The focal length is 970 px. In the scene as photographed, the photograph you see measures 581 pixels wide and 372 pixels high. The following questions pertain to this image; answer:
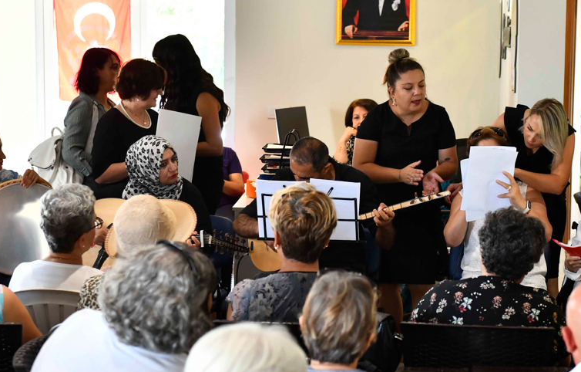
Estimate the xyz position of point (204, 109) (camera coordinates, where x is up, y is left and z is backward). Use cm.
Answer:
(39, 44, -505)

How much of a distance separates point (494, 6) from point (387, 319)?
5051 mm

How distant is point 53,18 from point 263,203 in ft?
13.2

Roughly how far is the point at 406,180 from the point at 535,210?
2.07 ft

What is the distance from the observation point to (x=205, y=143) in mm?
5019

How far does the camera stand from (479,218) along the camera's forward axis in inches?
167

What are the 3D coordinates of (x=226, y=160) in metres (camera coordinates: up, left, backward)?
(0.17, 0.44, -6.71)

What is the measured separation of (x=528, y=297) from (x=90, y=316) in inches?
58.2

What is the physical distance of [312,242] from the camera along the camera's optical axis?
3062 mm

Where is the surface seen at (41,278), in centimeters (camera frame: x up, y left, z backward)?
(-31, 83, -326)

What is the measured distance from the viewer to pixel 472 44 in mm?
7439

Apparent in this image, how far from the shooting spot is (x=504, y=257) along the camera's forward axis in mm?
3023

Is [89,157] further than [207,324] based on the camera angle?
Yes

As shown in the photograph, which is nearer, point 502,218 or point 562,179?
point 502,218

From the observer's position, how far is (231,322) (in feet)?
9.53

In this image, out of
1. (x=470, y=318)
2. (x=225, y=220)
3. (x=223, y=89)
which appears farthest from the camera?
(x=223, y=89)

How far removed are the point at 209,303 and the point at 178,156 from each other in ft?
8.44

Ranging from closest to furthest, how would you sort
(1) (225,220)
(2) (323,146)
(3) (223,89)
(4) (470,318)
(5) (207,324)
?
(5) (207,324), (4) (470,318), (2) (323,146), (1) (225,220), (3) (223,89)

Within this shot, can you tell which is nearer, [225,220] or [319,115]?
[225,220]

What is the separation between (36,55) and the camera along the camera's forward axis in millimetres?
7701

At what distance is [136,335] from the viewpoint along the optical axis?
204 centimetres

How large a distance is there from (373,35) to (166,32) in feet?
5.33

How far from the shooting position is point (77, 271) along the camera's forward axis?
3298 millimetres
